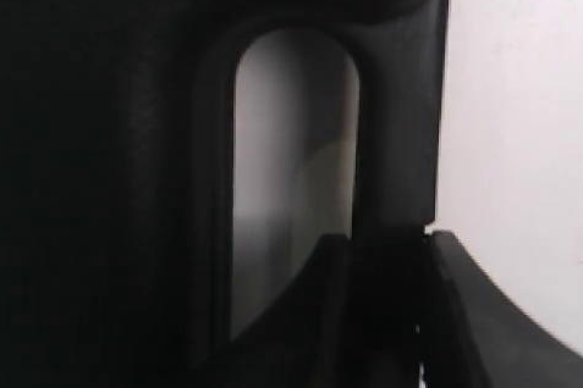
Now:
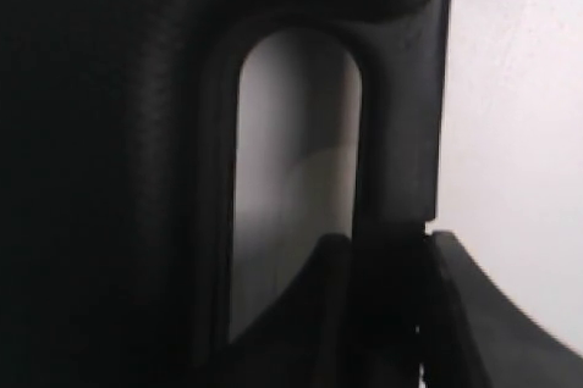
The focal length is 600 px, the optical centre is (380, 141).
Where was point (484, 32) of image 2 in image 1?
out of view
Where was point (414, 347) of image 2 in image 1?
on the gripper
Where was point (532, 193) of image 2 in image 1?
[575, 78]
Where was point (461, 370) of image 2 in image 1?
on the gripper
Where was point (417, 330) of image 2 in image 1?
on the gripper
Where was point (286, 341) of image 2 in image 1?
on the gripper
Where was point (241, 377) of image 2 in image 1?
on the gripper
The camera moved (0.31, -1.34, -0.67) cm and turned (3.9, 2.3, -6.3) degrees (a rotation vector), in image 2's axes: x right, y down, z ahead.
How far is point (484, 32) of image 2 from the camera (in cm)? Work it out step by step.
In image 1: out of view, so can't triangulate
Depth by eye ~ 14.3 cm
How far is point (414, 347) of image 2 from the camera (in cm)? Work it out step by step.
In image 1: it moves with the camera, so can't triangulate
Depth by eye ~ 7.5 cm
